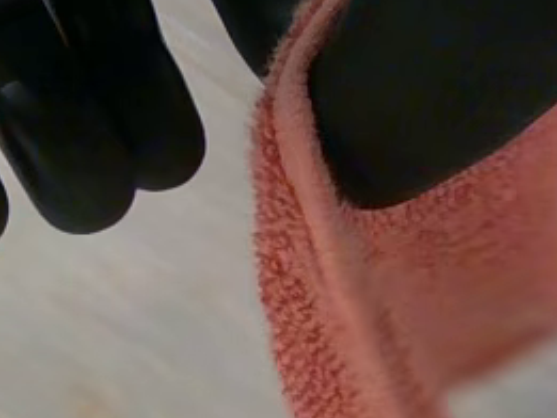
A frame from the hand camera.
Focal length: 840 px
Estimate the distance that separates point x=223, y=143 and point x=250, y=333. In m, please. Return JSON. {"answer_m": 0.139}
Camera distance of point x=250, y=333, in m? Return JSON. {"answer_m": 0.571}
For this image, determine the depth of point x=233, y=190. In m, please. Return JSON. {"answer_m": 0.601}
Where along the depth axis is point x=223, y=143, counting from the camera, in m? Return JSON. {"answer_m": 0.609}
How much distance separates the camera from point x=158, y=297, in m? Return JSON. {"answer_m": 0.573}
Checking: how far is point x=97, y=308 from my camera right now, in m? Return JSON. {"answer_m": 0.567}
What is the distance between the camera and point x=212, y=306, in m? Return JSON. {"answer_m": 0.574}
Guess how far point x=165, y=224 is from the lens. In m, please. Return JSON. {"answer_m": 0.588}
